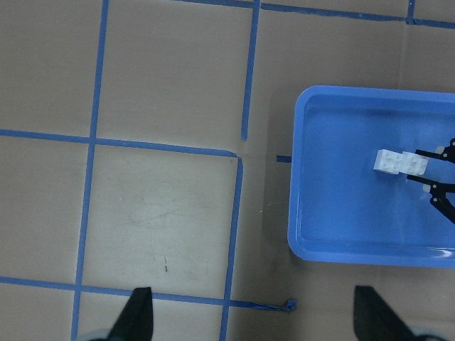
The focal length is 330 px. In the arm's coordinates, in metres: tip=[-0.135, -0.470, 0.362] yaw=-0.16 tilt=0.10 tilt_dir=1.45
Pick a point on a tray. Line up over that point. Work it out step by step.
Tray: pixel (306, 241)
Spot straight below the gripper: (238, 205)
Offset right in the picture: about 0.106 m
Offset up in the picture: about -0.057 m
Picture right, in the arm's axes = (cos(yaw), sin(yaw)) = (cos(-0.16), sin(-0.16)) = (0.987, -0.159)
Picture up, in the arm's axes = (-sin(yaw), cos(yaw)) = (0.159, 0.987)
Move = offset right * picture right + offset up * picture up = 0.106 * (0.987, -0.159) + (-0.057) * (0.159, 0.987) = (0.096, -0.073) m
Goal = tip + move = (-0.135, -0.470) + (0.096, -0.073) = (-0.039, -0.543) m
Length of the move = sqrt(0.096^2 + (-0.073)^2) = 0.121 m
Lined up already (within 0.02 m)? 0.121 >= 0.02, so no
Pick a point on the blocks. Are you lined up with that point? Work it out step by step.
Blocks: pixel (398, 163)
Spot straight below the gripper: (238, 205)
Offset right in the picture: about 0.246 m
Offset up in the picture: about 0.066 m
Picture right, in the arm's axes = (cos(yaw), sin(yaw)) = (cos(-0.16), sin(-0.16)) = (0.987, -0.159)
Picture up, in the arm's axes = (-sin(yaw), cos(yaw)) = (0.159, 0.987)
Move = offset right * picture right + offset up * picture up = 0.246 * (0.987, -0.159) + 0.066 * (0.159, 0.987) = (0.253, 0.026) m
Goal = tip + move = (-0.135, -0.470) + (0.253, 0.026) = (0.118, -0.444) m
Length of the move = sqrt(0.253^2 + 0.026^2) = 0.254 m
Lined up (within 0.02 m)? 0.254 >= 0.02, so no
